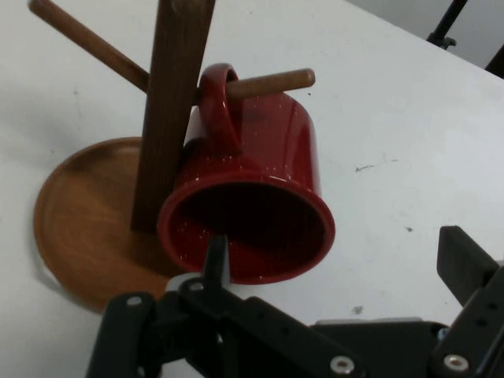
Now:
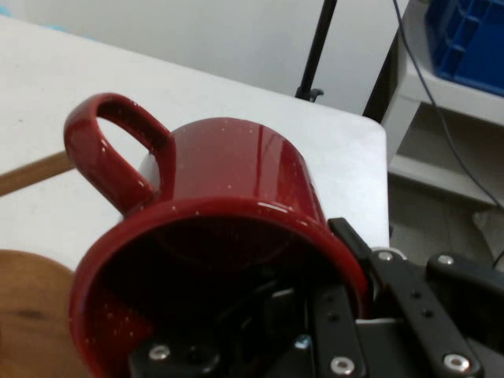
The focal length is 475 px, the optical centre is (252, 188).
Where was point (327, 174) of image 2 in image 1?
[459, 131]
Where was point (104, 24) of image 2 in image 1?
out of view
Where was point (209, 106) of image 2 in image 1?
[350, 39]
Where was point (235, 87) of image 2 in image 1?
[377, 22]
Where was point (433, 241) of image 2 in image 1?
out of view
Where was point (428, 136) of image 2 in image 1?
out of view
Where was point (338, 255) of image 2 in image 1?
moved
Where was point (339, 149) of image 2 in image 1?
[474, 107]
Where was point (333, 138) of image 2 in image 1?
[469, 95]
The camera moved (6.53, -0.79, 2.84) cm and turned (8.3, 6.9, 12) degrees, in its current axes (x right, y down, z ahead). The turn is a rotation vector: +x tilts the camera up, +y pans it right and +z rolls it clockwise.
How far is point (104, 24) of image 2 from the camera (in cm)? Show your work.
Match in image 1: out of view, so can't triangulate
Estimated depth ≈ 95.8 cm
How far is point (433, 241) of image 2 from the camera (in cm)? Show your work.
Match in image 1: out of view, so can't triangulate
Estimated depth ≈ 129.5 cm
